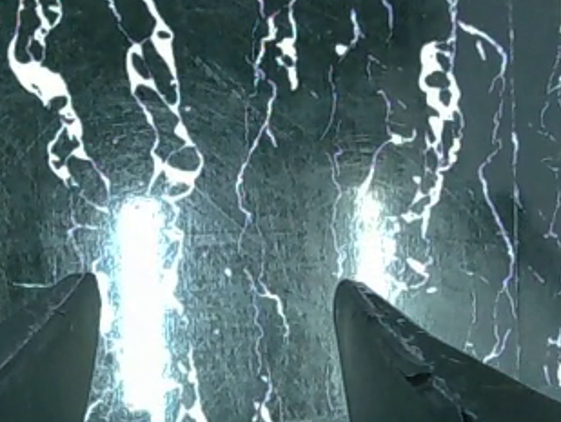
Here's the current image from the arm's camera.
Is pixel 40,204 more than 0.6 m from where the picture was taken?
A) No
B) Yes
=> A
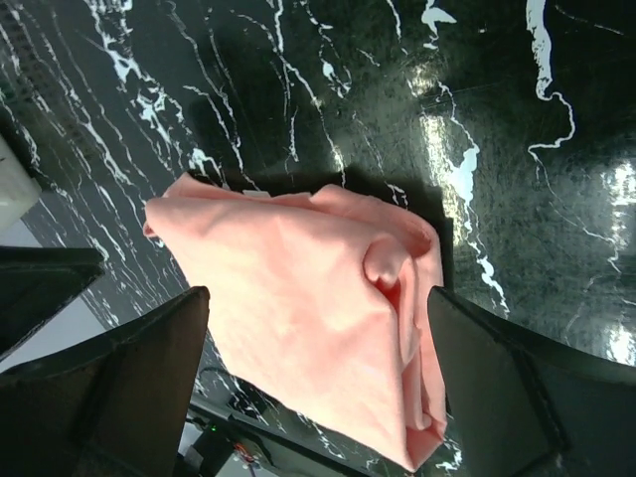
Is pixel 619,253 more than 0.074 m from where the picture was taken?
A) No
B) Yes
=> B
